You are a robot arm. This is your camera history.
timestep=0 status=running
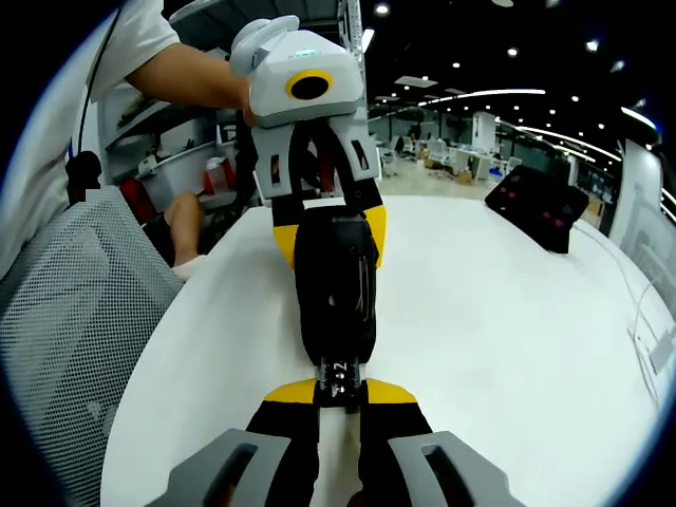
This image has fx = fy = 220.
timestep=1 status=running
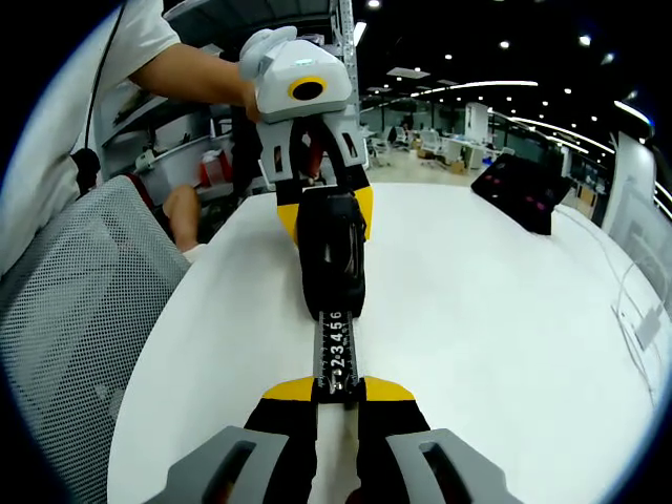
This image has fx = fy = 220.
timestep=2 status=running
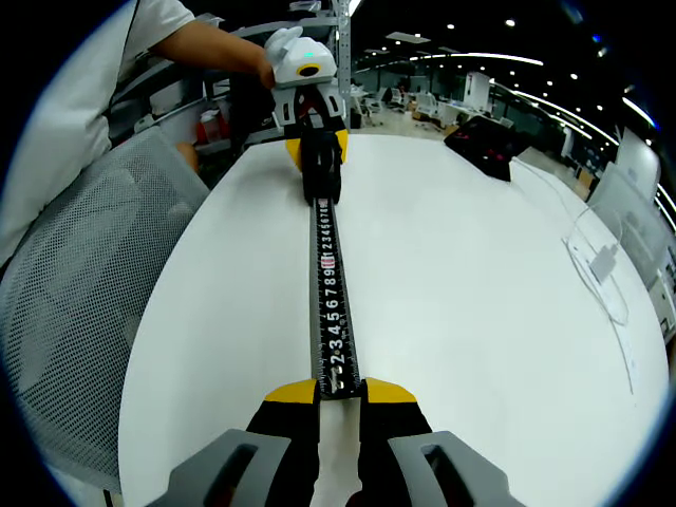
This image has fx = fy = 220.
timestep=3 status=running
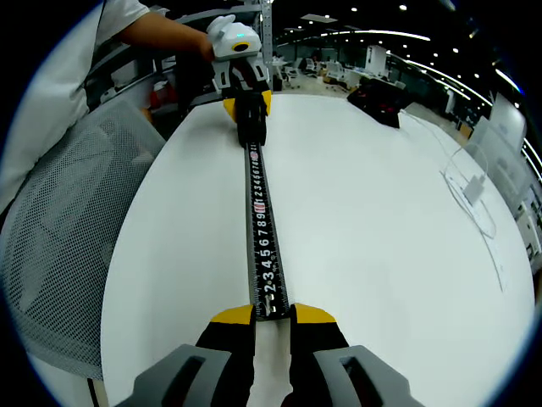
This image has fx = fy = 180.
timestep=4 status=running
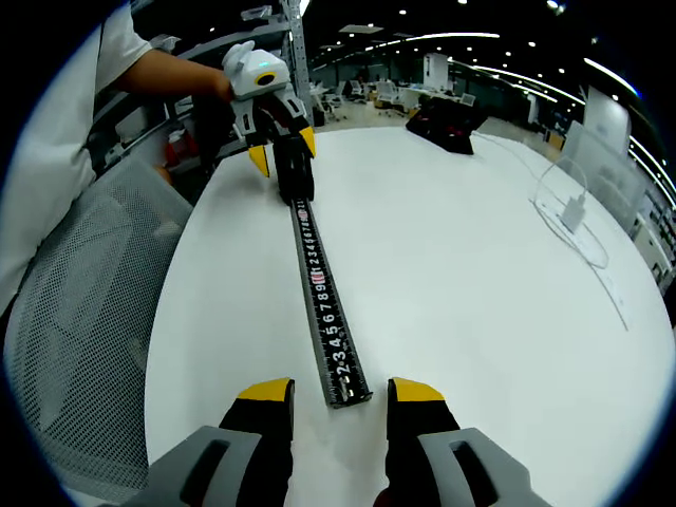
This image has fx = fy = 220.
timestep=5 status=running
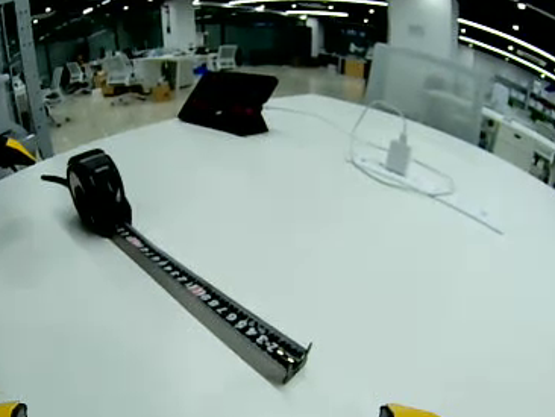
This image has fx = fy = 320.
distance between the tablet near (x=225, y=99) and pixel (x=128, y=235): 456 mm.
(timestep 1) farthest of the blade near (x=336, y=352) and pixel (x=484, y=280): Pixel (x=484, y=280).
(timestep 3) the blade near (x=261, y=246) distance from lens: 151 mm.
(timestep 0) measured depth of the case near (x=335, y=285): 114 mm.
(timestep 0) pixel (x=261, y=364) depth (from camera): 140 mm.
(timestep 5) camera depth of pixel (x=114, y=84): 4065 mm.
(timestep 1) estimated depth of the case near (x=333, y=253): 142 mm.
